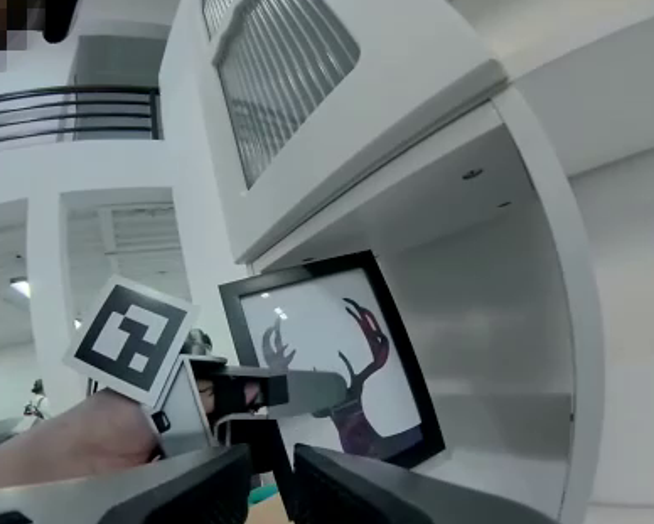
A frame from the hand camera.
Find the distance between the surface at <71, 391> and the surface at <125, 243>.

about 68.2 in

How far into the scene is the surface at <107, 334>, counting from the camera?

about 4.0 in

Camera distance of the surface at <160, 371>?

about 4.0 in

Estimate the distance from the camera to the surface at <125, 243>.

about 82.6 in

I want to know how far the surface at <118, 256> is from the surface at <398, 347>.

about 117.2 in

